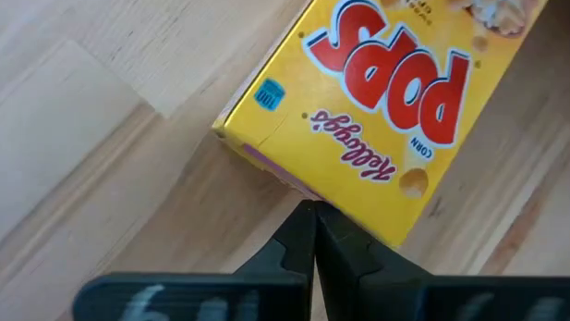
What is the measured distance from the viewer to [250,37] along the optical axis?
0.13 metres

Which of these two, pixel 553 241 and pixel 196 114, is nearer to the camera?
pixel 196 114

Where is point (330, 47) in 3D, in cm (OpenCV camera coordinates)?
(1.5, -3.6, 9.6)

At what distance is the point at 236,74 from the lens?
125 mm

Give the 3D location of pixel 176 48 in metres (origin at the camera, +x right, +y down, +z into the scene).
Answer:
(-0.042, -0.044, 0.118)

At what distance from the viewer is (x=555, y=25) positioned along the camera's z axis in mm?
179

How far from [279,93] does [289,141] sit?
0.01 meters

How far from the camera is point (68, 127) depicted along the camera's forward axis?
0.354ft

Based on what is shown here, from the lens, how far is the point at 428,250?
16.0 cm

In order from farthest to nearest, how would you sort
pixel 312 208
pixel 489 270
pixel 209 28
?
1. pixel 489 270
2. pixel 209 28
3. pixel 312 208

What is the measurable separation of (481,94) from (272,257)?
9.8cm

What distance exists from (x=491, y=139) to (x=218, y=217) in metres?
0.16

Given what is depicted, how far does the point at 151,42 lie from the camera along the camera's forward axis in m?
0.12

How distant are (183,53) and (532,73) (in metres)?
0.20

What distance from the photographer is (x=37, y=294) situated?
10.7 cm

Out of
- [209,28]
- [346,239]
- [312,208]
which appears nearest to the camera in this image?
[346,239]

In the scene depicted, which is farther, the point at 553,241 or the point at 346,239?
the point at 553,241

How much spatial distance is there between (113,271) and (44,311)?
0.082ft

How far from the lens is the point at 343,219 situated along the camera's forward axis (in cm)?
8.7

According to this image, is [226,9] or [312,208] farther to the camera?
[226,9]

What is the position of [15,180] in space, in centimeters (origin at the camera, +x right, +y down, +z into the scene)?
(-9.3, 0.7, 10.4)

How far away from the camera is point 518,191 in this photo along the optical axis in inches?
7.00

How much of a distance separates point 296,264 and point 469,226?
0.15 metres
